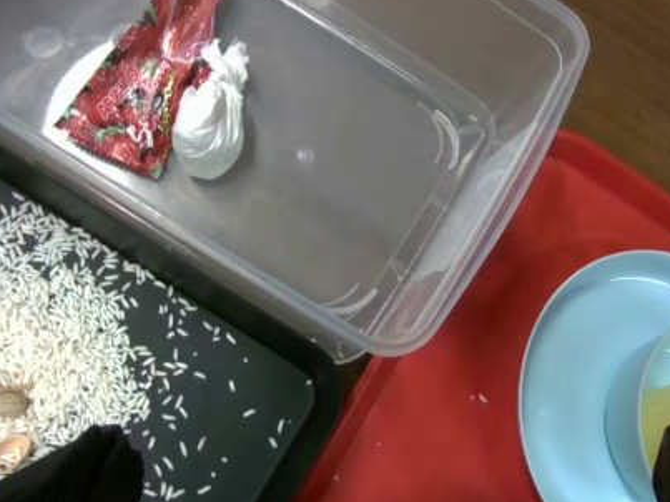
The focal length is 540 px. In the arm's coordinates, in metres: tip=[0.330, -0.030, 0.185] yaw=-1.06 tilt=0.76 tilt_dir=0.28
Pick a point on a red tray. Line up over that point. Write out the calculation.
Red tray: pixel (421, 477)
Going straight down, the gripper lands at: (316, 431)
Gap right in the picture ≈ 0.057 m
Gap up in the picture ≈ -0.024 m
Picture right, in the arm's axes = (cos(yaw), sin(yaw)) = (cos(-1.06), sin(-1.06)) = (0.489, -0.872)
Picture up, in the arm's axes = (-sin(yaw), cos(yaw)) = (0.872, 0.489)
Move = gap right * picture right + gap up * picture up = 0.057 * (0.489, -0.872) + (-0.024) * (0.872, 0.489) = (0.007, -0.061) m
Goal = tip + move = (0.330, -0.030) + (0.007, -0.061) = (0.337, -0.091) m
Length of the move = sqrt(0.007^2 + (-0.061)^2) = 0.061 m
Already lined up (within 0.02 m)? 0.061 >= 0.02, so no
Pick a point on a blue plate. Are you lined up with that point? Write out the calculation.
Blue plate: pixel (642, 290)
Going straight down, the gripper lands at: (316, 431)
Gap right in the picture ≈ 0.195 m
Gap up in the picture ≈ 0.084 m
Picture right, in the arm's axes = (cos(yaw), sin(yaw)) = (cos(-1.06), sin(-1.06)) = (0.489, -0.872)
Picture up, in the arm's axes = (-sin(yaw), cos(yaw)) = (0.872, 0.489)
Move = gap right * picture right + gap up * picture up = 0.195 * (0.489, -0.872) + 0.084 * (0.872, 0.489) = (0.169, -0.129) m
Goal = tip + move = (0.330, -0.030) + (0.169, -0.129) = (0.499, -0.159) m
Length of the move = sqrt(0.169^2 + (-0.129)^2) = 0.213 m
Lined up (within 0.02 m)? 0.213 >= 0.02, so no
